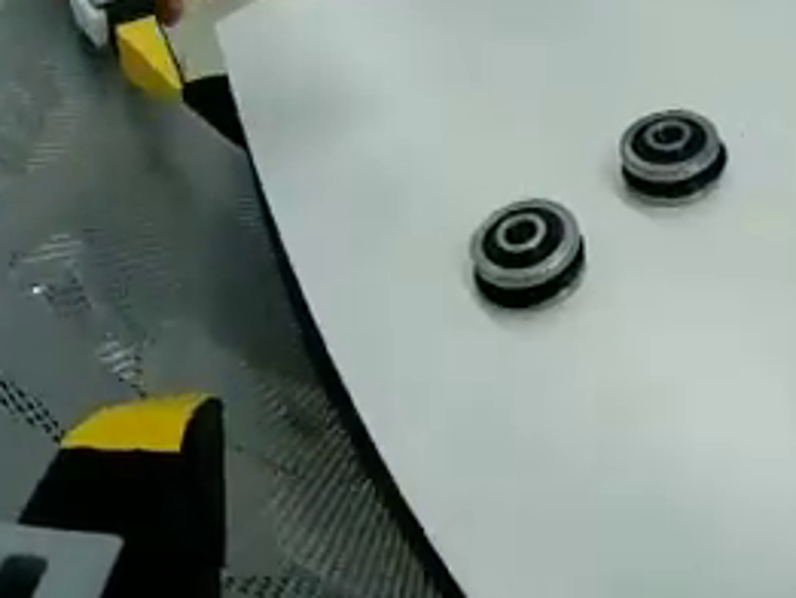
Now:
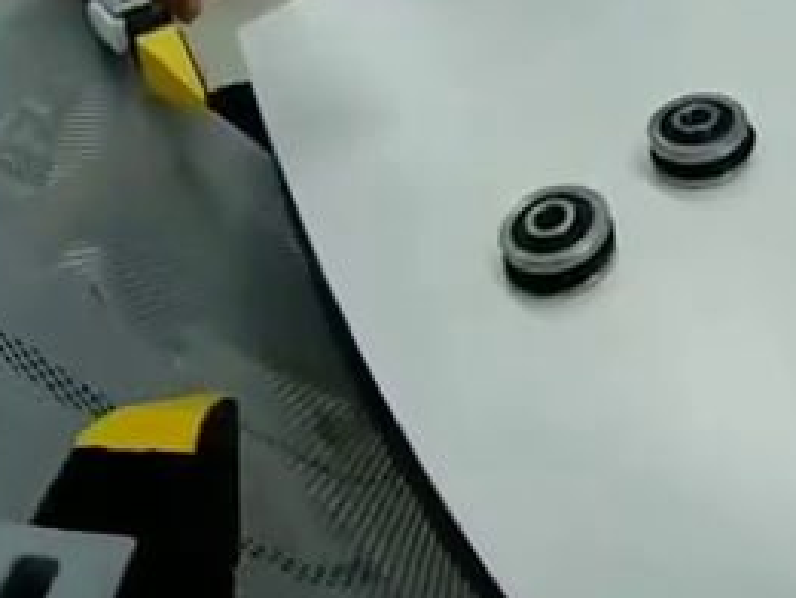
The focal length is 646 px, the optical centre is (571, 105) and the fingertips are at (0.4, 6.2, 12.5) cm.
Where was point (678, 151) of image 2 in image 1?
[650, 169]
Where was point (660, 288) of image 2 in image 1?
[631, 305]
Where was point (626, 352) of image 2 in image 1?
[599, 369]
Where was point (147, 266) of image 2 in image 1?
[124, 259]
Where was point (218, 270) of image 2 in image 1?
[192, 264]
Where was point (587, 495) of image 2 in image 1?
[556, 507]
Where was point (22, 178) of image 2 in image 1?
[4, 168]
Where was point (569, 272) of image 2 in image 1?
[538, 287]
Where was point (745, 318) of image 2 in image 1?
[714, 336]
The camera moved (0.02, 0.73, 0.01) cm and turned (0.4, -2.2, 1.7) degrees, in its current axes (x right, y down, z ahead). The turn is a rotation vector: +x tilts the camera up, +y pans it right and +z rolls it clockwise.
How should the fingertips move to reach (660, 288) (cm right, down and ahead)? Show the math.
Match in image 1: (631, 305)
Lens distortion: small
With the camera's turn undone = (631, 305) rotated by (-0.4, 2.2, -1.7) degrees = (662, 309)
Parallax in y = 309 − 288 = 21 px
Pixels from centre = 309 − 105 = 204 px
Depth = (focal length × move down − pixels from centre × move ahead) ÷ parallax = (646 × 0.73 − 204 × 0.01) ÷ 21 = (471.58 − 2.04) ÷ 21 = 469.54 ÷ 21 = 22.4 cm
Right of the camera ≈ 3.2 cm
Down from the camera ≈ 6.6 cm
Offset = (right, down, depth) − fingertips = (3.2, 6.6, 22.4) − (0.4, 6.2, 12.5) = (2.8, 0.4, 9.9) cm
Would closing now pinch that exact spot? no
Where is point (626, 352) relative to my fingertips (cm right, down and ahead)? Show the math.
Match in image 1: (599, 369)
Lens distortion: too large to triangulate
Estimated depth ≈ 20.2 cm
Right of the camera ≈ 1.8 cm
Down from the camera ≈ 8.2 cm
Offset = (right, down, depth) − fingertips = (1.8, 8.2, 20.2) − (0.4, 6.2, 12.5) = (1.4, 2.0, 7.7) cm
Would closing now pinch that exact spot? no
